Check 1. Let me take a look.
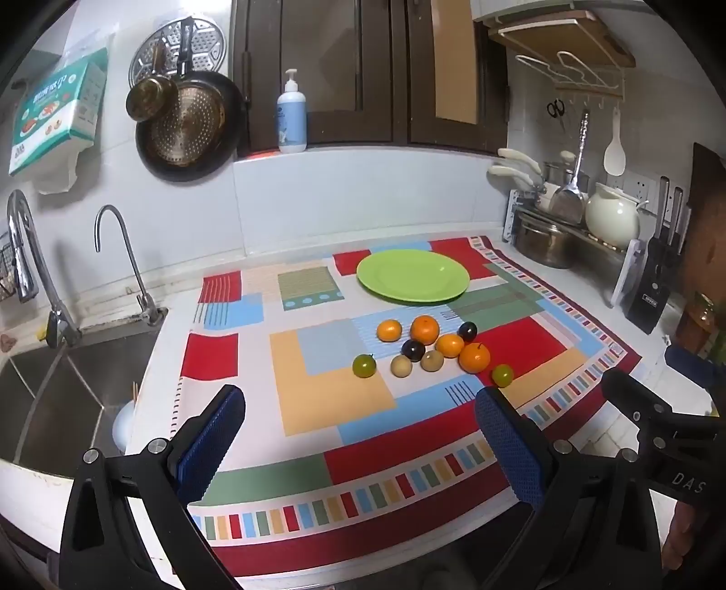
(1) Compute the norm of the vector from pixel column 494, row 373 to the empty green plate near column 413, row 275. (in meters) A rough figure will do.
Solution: About 0.29 m.
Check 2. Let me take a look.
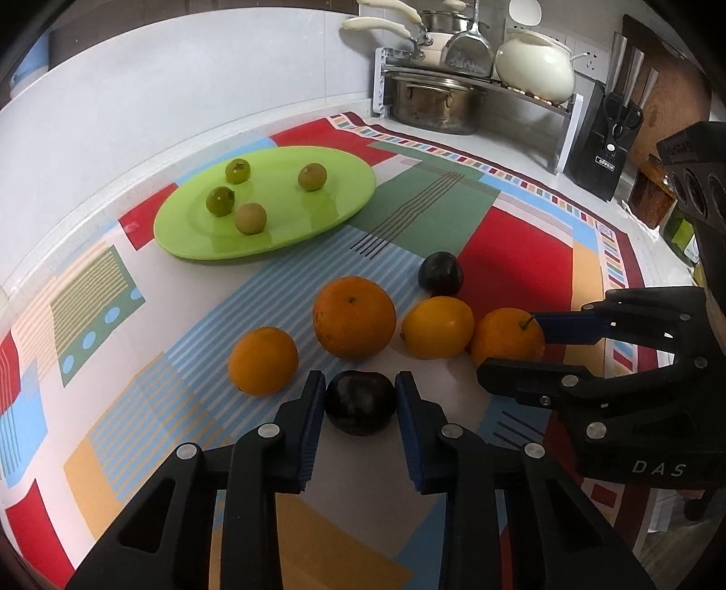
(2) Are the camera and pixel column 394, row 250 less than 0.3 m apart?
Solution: Yes.
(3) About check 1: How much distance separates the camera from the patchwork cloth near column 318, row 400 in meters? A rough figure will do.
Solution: About 0.31 m.
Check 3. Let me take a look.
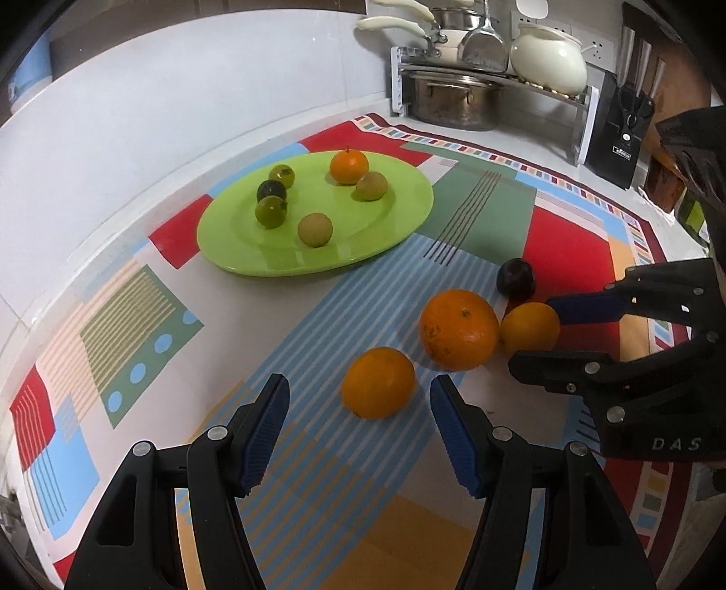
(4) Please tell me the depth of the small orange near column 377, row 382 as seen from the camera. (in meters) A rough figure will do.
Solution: About 0.12 m.
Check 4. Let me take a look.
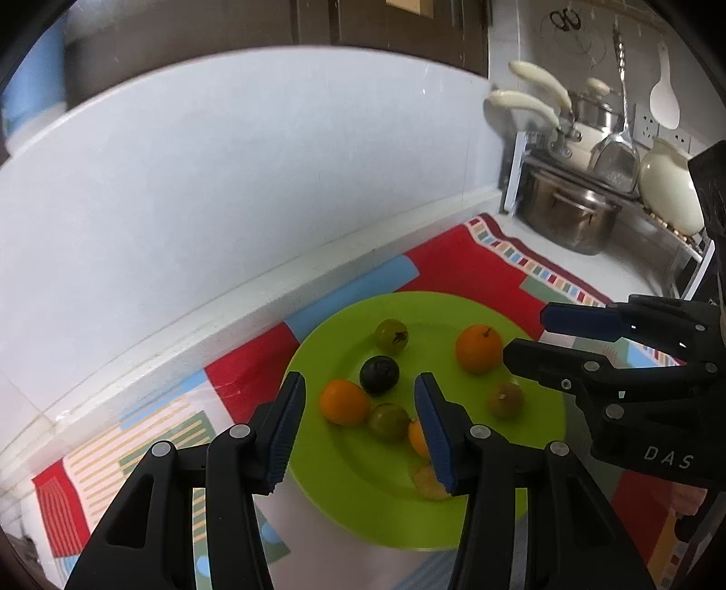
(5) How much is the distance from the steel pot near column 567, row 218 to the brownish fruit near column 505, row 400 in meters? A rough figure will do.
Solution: About 0.36 m.
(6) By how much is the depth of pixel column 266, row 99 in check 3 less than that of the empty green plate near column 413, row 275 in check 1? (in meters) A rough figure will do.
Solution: 0.27 m.
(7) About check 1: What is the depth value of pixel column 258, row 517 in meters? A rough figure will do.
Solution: About 0.19 m.
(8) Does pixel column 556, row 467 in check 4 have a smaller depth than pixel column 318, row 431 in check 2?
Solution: Yes.
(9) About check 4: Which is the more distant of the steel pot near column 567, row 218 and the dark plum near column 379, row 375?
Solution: The steel pot.
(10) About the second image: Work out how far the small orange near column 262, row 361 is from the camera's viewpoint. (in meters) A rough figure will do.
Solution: About 0.12 m.
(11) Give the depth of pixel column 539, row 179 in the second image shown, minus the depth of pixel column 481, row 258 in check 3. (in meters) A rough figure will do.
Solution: 0.14 m.
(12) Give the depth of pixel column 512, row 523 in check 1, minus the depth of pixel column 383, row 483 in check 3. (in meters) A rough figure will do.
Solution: 0.06 m.
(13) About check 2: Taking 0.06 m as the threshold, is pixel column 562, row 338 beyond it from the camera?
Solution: Yes.
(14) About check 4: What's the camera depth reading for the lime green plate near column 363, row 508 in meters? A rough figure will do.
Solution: About 0.14 m.
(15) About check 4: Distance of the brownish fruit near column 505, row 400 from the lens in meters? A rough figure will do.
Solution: About 0.17 m.
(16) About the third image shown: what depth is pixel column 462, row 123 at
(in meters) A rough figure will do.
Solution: About 0.43 m.
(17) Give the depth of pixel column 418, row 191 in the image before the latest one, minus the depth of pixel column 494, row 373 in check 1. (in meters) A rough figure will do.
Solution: -0.08 m.
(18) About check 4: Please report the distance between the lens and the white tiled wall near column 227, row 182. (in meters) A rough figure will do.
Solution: About 0.17 m.
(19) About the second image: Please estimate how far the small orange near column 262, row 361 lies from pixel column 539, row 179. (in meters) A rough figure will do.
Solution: About 0.46 m.
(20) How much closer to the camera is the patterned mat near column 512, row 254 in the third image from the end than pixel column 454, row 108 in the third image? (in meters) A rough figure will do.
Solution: 0.20 m.
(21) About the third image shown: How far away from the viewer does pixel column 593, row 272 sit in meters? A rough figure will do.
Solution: About 0.18 m.
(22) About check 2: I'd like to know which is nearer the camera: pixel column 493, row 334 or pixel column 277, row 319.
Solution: Pixel column 493, row 334.
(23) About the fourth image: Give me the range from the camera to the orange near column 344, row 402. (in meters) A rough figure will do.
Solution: About 0.18 m.
